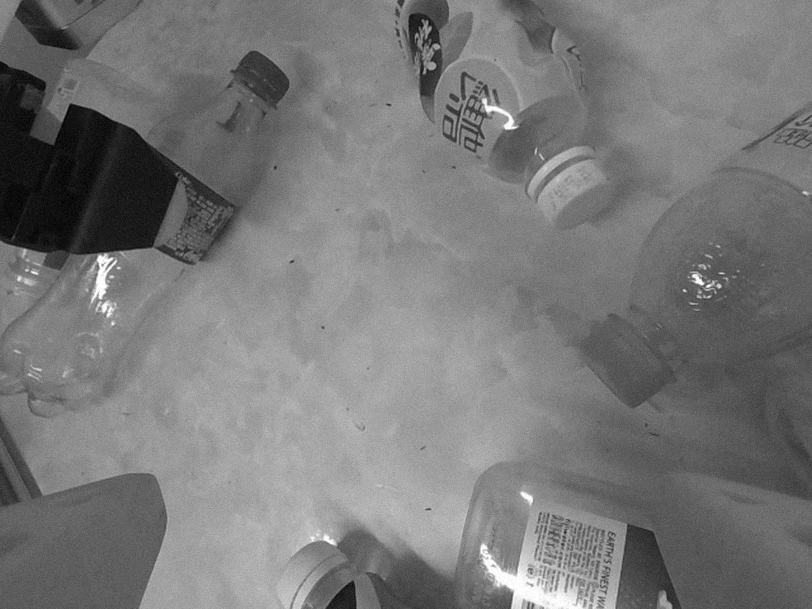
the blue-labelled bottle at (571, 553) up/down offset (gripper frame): 5.7 centimetres down
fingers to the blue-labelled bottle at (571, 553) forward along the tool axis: 3.2 centimetres
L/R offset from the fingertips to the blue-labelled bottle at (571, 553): 4.9 centimetres to the right
